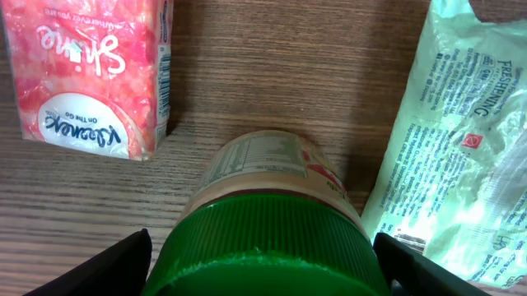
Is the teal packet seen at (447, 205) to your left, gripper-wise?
No.

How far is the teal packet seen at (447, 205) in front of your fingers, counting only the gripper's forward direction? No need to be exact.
~2 centimetres.

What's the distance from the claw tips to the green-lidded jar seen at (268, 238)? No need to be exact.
~4 centimetres.

